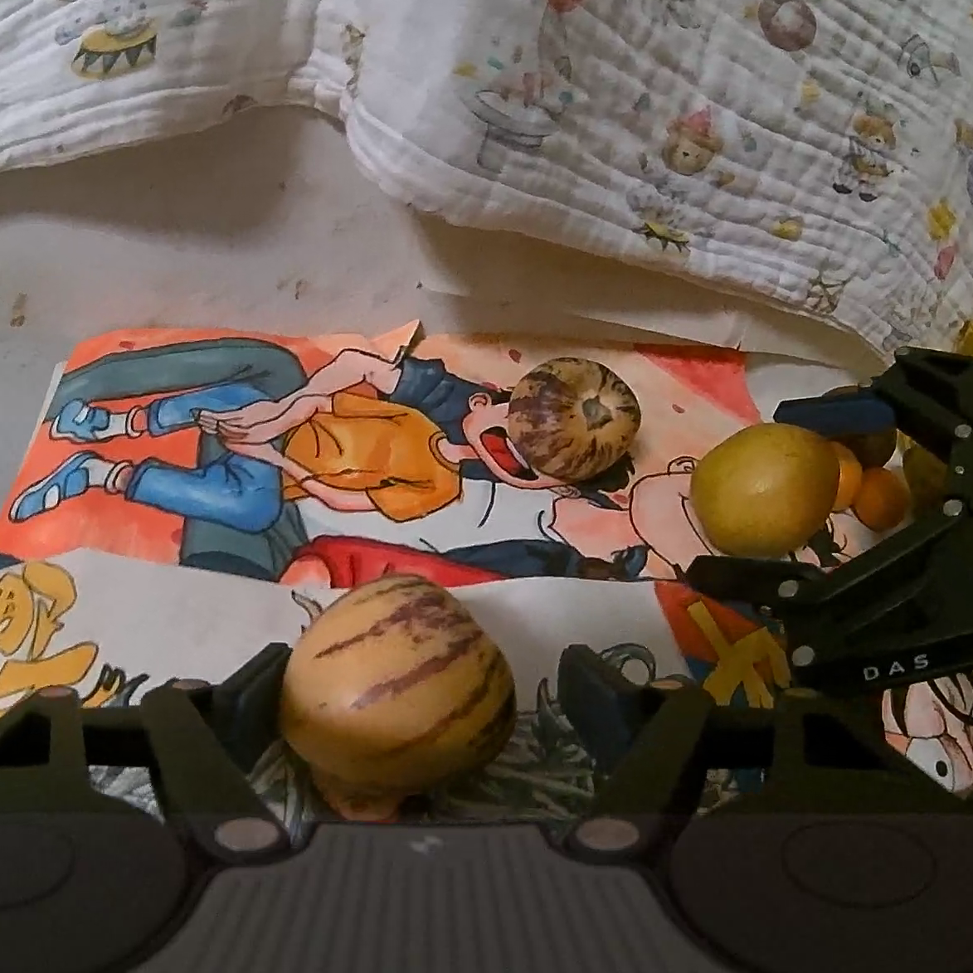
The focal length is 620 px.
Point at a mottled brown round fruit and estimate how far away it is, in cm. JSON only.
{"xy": [576, 415], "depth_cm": 23.1}
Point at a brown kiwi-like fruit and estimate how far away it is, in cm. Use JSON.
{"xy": [875, 450], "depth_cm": 26.0}
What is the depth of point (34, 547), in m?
0.177
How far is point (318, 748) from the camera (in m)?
0.122
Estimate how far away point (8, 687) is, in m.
0.130
